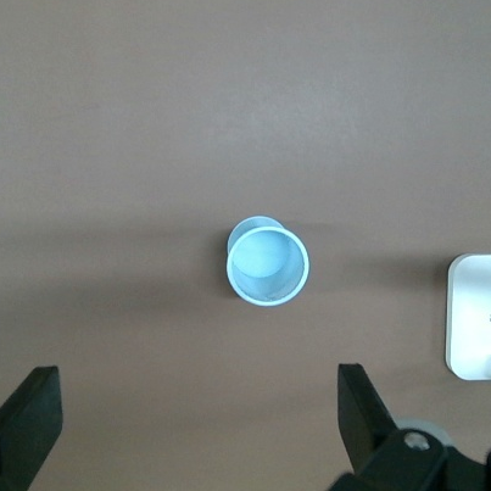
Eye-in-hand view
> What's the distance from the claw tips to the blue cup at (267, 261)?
0.436 m
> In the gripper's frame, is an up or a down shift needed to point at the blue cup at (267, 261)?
down
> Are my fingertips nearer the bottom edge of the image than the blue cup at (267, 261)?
yes
